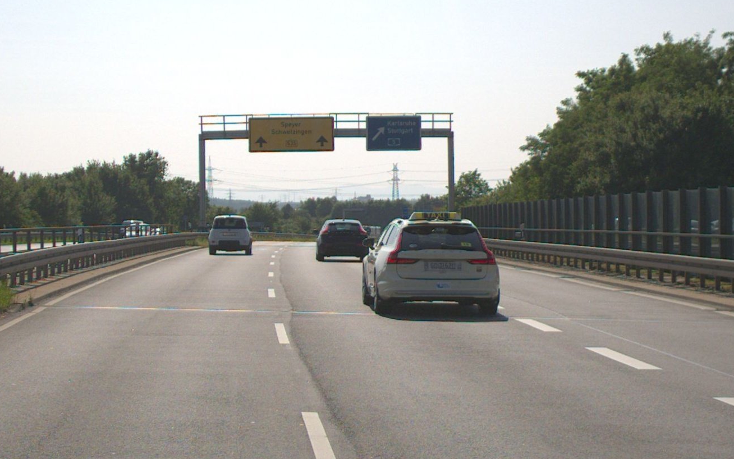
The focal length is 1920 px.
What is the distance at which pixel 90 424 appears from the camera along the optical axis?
45.5 ft

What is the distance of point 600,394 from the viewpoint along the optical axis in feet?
55.3

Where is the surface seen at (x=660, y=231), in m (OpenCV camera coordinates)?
(7.45, 0.05, 49.10)

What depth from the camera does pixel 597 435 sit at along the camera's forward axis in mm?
13593

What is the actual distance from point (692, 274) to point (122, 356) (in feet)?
75.4

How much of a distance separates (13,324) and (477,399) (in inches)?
431

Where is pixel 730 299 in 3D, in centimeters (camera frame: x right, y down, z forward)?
(639, 122, 3405)

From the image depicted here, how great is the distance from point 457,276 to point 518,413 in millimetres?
12429

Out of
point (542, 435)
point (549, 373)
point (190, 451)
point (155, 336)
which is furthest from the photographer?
point (155, 336)

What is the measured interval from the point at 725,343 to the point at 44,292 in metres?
13.3

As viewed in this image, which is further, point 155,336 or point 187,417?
point 155,336

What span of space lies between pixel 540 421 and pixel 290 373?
4217 mm

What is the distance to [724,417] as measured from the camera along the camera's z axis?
1501 centimetres

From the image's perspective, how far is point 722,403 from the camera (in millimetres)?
16205

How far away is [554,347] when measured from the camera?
75.0 feet

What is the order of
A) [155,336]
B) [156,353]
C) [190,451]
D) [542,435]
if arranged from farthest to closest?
[155,336] → [156,353] → [542,435] → [190,451]

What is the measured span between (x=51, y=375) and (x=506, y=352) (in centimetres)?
581

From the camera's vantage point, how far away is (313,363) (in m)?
19.7

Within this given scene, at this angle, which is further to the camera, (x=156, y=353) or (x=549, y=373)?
(x=156, y=353)

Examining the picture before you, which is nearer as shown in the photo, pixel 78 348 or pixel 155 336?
pixel 78 348

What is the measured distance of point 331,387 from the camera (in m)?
17.1

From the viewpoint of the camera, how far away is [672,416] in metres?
15.1

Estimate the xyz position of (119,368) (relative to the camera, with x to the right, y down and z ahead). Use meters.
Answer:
(-2.41, 1.35, 18.63)
